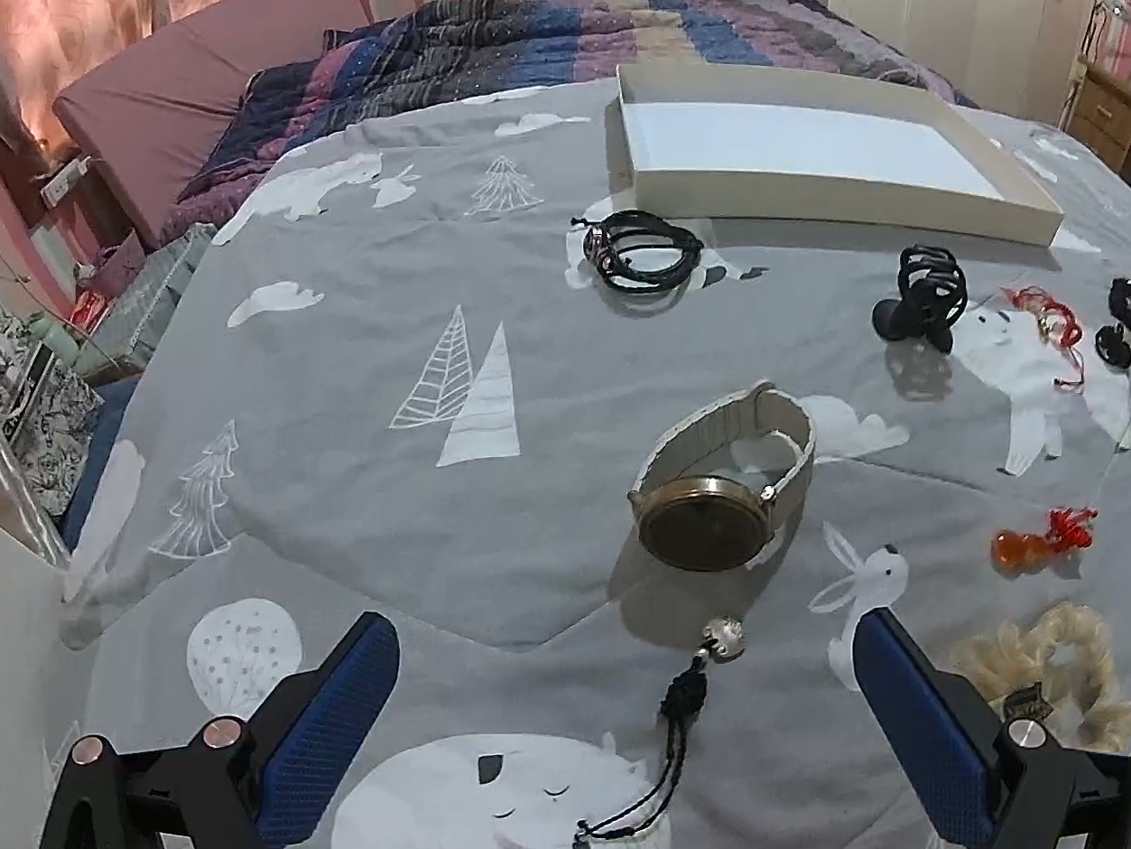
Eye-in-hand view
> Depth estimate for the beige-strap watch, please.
17.3 cm.
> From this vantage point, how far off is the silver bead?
18.2 cm.
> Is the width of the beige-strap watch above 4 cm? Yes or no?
Yes.
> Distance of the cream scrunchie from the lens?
15.1 cm.
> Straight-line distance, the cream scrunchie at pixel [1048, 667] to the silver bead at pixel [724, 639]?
12.7 cm.
